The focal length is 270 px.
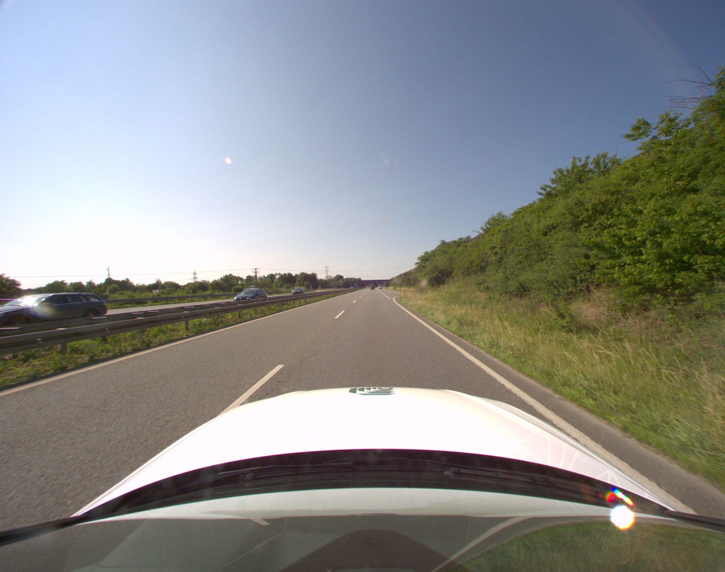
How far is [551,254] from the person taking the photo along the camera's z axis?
1101 centimetres

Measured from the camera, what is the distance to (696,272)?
587 cm

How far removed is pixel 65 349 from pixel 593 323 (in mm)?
13022

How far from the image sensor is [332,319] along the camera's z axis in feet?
40.6

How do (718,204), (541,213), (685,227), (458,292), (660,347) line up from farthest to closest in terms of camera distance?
(458,292) > (541,213) > (685,227) > (718,204) > (660,347)

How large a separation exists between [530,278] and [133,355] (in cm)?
1301

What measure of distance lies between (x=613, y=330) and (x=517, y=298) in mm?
4944

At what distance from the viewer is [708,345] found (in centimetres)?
418

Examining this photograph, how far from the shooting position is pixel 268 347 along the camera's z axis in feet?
22.6

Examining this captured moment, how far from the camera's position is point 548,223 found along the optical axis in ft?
34.4

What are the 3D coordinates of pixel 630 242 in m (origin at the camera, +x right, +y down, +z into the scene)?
(6.77, -1.07, 7.00)

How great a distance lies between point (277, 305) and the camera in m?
20.9

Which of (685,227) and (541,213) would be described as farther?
(541,213)

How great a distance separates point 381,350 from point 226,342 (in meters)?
4.40

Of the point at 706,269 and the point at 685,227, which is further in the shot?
the point at 685,227

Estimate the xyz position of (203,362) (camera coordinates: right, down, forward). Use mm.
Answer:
(-3399, 1592, 5616)

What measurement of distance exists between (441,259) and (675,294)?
30.2 meters

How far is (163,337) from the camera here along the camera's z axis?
8.42 metres

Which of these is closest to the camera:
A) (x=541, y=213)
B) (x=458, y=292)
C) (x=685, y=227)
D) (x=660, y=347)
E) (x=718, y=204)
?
(x=660, y=347)

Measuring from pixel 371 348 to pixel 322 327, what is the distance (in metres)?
4.12

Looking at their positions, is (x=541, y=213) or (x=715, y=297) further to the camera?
(x=541, y=213)

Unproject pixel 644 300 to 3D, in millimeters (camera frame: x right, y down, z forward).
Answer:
(7139, 409, 6992)

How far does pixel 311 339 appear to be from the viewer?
7.98 meters
